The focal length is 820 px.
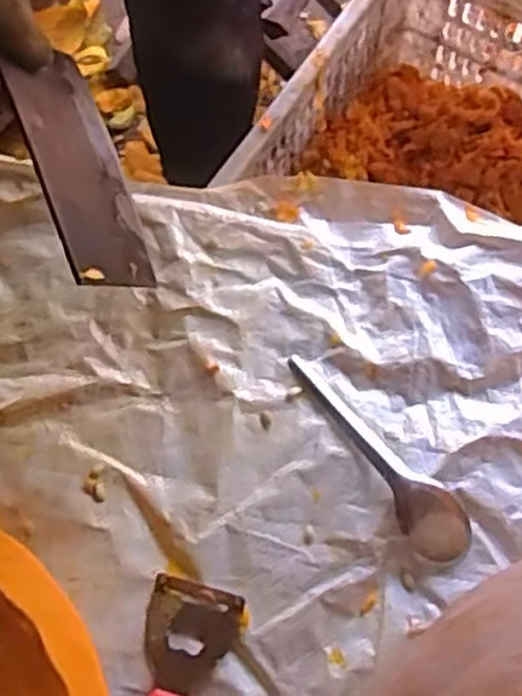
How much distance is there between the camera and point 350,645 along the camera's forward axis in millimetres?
522

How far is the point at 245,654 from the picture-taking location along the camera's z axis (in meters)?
0.522

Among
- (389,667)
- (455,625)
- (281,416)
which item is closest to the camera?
(455,625)

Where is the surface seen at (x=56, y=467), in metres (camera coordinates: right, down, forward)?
(-0.137, 0.078, 0.562)

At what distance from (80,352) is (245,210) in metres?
0.161

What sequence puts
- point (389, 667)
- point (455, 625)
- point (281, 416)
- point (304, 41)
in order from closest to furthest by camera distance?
point (455, 625) < point (389, 667) < point (281, 416) < point (304, 41)

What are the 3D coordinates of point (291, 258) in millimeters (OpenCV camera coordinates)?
(23, -68, 597)

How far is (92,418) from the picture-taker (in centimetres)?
57.4

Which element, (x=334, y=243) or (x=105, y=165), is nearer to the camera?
(x=105, y=165)

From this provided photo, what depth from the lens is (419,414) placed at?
22.19 inches

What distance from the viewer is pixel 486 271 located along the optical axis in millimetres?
577

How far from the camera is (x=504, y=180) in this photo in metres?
0.836

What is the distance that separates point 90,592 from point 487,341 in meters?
0.311

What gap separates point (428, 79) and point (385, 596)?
631mm

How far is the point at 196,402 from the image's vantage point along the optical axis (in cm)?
57.2

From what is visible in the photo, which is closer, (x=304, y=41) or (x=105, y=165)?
(x=105, y=165)

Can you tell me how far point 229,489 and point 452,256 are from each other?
0.753ft

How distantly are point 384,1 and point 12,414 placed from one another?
21.66 inches

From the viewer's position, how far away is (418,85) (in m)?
0.902

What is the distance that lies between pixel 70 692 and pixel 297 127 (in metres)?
0.532

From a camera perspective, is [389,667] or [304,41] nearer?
[389,667]

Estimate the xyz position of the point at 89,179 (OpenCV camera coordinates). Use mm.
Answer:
(-106, -105, 498)

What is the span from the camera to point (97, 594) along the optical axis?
0.535 meters
